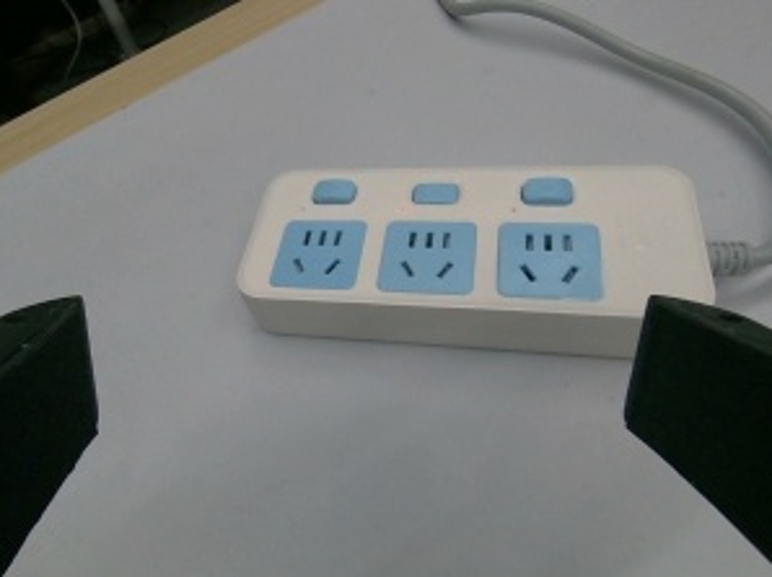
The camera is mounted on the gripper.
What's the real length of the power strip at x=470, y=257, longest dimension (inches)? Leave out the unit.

7

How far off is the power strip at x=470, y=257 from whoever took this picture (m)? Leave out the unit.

0.21

